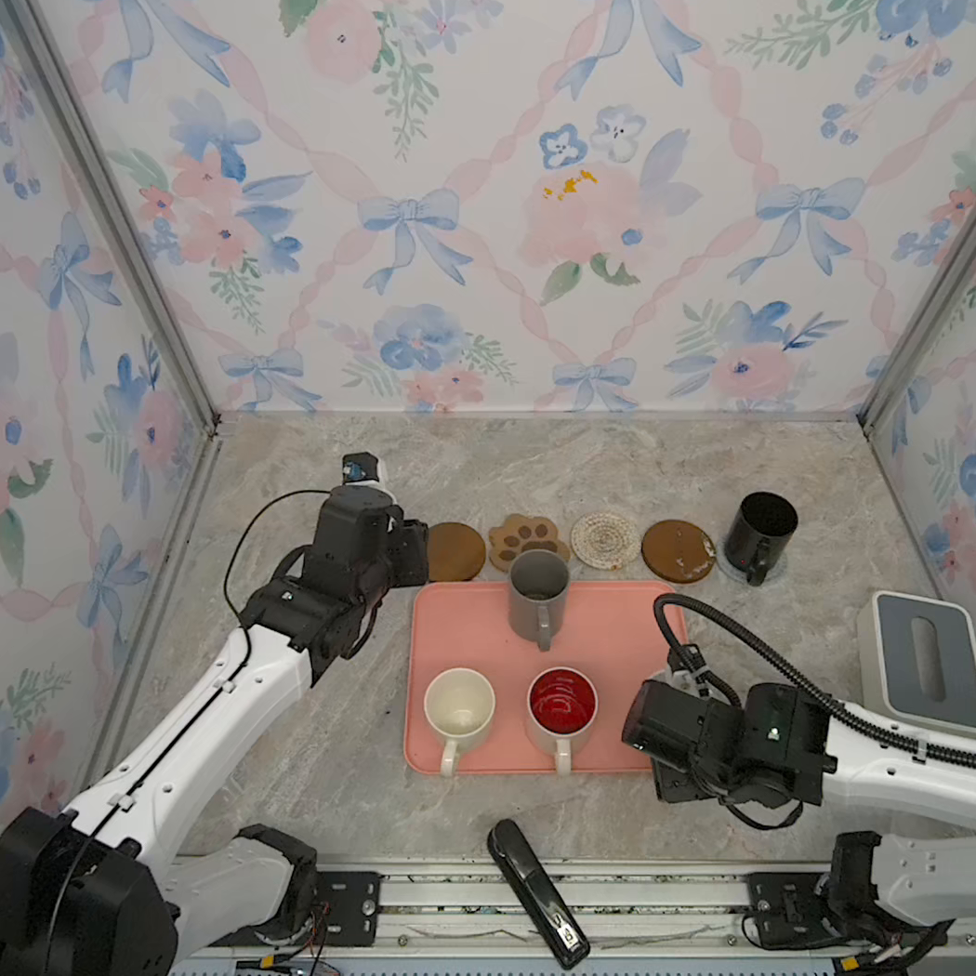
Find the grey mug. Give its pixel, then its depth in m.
(539, 579), 0.909 m
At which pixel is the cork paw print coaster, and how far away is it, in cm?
(519, 534), 106.4 cm
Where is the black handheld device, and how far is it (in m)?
(506, 840), 0.781 m
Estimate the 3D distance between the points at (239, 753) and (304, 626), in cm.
10.1
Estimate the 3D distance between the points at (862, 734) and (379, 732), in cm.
57.7
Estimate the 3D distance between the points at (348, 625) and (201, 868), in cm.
22.4
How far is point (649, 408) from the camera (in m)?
1.265
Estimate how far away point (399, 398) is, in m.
1.238
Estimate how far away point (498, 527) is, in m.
1.080
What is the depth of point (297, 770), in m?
0.852
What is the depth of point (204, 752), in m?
0.463
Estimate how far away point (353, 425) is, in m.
1.221
